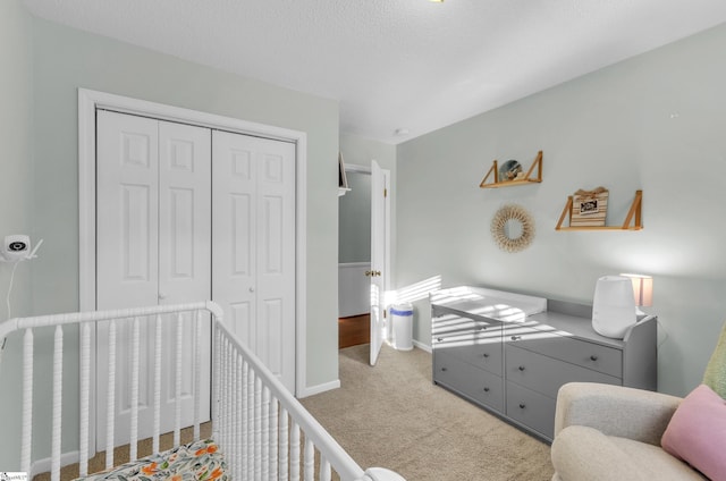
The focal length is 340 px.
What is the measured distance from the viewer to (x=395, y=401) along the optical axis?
2.57 m

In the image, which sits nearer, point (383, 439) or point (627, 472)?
point (627, 472)

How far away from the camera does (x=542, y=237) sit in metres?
2.60

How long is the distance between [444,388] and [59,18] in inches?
136

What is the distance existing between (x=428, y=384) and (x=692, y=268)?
194 cm

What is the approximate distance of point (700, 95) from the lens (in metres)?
1.85

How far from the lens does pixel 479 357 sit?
97.0 inches

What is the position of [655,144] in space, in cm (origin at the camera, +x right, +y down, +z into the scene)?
(176, -58, 202)

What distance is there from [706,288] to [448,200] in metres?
1.97

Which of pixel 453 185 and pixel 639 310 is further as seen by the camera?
pixel 453 185

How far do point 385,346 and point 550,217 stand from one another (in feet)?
7.28

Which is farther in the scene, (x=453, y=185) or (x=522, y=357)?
(x=453, y=185)

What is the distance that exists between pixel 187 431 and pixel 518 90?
3.35m

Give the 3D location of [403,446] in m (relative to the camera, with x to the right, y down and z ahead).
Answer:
(0.24, 1.24, 2.02)

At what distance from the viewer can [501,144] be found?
2.88 metres

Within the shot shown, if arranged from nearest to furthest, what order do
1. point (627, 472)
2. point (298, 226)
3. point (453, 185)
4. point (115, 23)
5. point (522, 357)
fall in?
1. point (627, 472)
2. point (115, 23)
3. point (522, 357)
4. point (298, 226)
5. point (453, 185)

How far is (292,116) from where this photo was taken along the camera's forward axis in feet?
8.43

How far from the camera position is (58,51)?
5.92ft

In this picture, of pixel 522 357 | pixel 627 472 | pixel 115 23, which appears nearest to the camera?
pixel 627 472

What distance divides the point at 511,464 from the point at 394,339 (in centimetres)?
198

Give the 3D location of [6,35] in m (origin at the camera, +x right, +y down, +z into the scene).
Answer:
(-1.48, -0.85, 1.39)

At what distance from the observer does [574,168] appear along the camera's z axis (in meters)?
2.40

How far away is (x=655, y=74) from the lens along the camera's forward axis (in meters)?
2.01
